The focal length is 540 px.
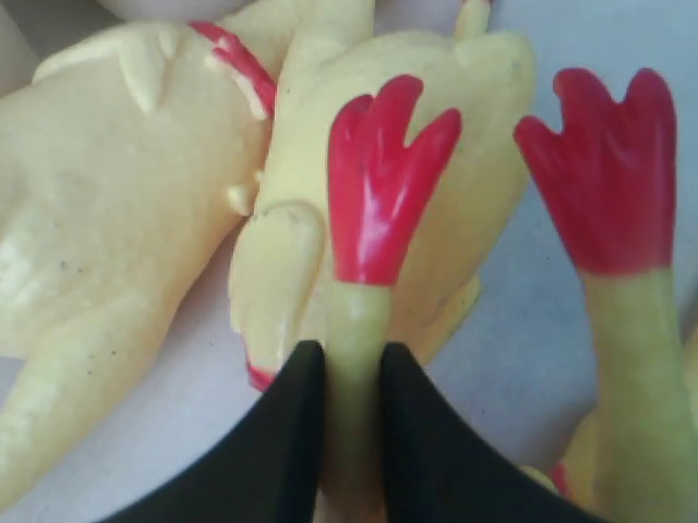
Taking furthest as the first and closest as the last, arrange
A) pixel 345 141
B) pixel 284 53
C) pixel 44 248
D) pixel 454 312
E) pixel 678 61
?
pixel 678 61 → pixel 284 53 → pixel 454 312 → pixel 44 248 → pixel 345 141

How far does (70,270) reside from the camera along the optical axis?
14.7cm

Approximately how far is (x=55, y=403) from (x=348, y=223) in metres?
0.105

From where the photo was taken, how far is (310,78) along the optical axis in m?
0.165

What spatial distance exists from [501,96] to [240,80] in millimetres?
85

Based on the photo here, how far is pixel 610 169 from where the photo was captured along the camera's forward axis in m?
0.099

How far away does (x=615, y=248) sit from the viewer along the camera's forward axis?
0.099 metres

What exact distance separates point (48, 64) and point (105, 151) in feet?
0.124

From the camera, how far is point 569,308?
21.9 centimetres

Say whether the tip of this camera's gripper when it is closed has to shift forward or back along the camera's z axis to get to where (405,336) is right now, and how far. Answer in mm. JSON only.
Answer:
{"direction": "forward", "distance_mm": 38}

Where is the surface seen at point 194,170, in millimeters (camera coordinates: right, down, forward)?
(-48, -21, 168)

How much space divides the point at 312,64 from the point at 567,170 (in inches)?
3.77

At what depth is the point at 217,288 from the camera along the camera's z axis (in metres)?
0.213

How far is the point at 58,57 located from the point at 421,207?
130 mm

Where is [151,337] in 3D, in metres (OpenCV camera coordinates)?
(-0.061, 0.031, 0.169)

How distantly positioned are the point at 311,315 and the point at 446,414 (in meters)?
0.065

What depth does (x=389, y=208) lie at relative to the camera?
0.333 feet

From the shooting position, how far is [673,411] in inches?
3.83

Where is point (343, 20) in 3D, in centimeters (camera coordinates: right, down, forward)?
(-0.2, -7.2, 18.0)

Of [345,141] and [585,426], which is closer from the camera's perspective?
[345,141]

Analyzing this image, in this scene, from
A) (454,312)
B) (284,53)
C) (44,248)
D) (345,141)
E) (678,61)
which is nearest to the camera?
(345,141)

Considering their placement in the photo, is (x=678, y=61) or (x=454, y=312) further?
(x=678, y=61)

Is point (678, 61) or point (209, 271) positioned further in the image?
point (678, 61)

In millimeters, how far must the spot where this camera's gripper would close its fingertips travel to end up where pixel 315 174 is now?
59

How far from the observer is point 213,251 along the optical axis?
188mm

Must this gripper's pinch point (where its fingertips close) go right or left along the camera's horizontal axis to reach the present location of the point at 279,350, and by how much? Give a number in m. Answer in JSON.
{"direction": "left", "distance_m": 0.020}

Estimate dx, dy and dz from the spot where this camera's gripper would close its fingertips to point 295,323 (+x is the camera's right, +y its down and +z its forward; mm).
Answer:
(-16, -8, 27)
